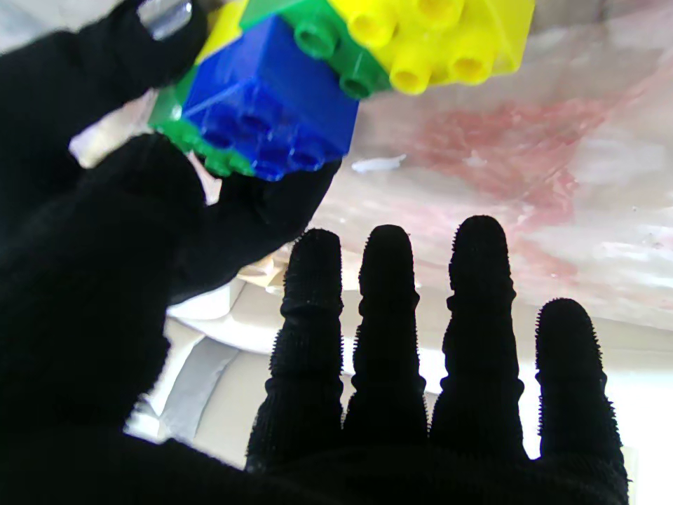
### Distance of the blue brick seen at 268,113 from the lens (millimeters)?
roughly 91 mm

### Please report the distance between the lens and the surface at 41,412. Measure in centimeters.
roughly 5.0 cm

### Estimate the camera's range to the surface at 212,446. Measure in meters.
roughly 0.646 m

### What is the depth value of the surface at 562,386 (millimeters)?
roughly 113 mm

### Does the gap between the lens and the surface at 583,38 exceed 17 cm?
no

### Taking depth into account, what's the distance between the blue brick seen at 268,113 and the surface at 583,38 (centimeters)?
roughly 7.9 cm

